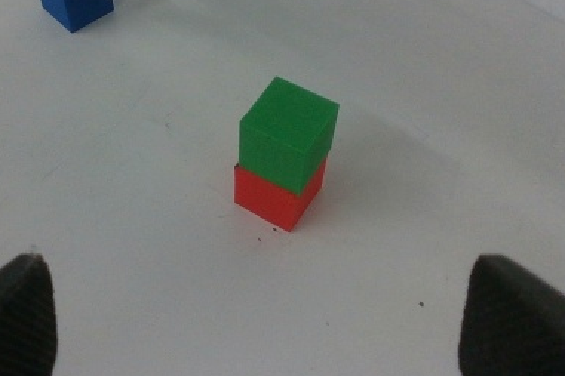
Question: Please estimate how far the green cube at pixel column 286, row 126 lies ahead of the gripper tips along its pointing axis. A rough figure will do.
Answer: 0.31 m

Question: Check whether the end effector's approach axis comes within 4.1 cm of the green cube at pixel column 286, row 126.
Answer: no

